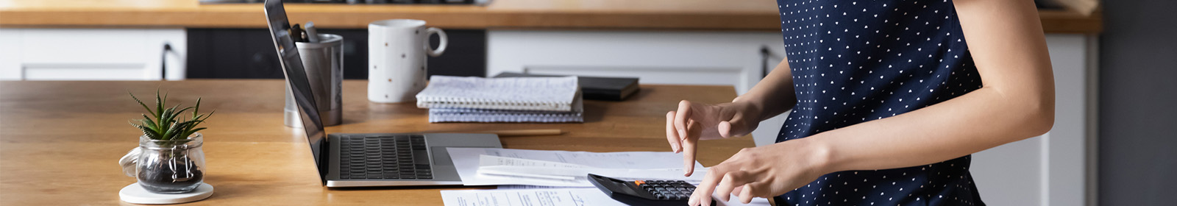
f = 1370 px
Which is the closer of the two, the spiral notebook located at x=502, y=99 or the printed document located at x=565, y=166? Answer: the printed document
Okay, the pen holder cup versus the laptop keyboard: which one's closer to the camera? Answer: the laptop keyboard
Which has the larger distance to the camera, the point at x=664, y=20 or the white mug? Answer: the point at x=664, y=20
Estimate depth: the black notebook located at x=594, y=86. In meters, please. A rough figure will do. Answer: ~2.0m
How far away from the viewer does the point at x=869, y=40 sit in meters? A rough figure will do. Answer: ~1.3m
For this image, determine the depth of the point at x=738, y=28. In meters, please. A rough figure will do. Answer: ~2.6m
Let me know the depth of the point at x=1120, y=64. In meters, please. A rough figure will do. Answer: ~2.5m
